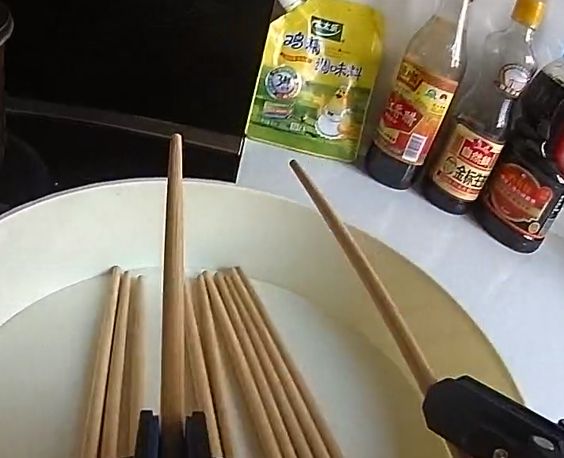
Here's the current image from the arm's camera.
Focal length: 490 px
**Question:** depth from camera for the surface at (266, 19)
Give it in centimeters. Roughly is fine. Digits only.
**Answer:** 42

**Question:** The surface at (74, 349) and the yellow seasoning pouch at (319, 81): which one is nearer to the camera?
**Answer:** surface at (74, 349)

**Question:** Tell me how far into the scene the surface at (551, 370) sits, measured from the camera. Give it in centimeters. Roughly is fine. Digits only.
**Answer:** 37

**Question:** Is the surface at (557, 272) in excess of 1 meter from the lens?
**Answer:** nope

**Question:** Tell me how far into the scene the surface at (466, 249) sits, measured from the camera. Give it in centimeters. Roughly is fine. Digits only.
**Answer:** 48

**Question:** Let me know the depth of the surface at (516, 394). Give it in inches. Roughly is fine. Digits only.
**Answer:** 8

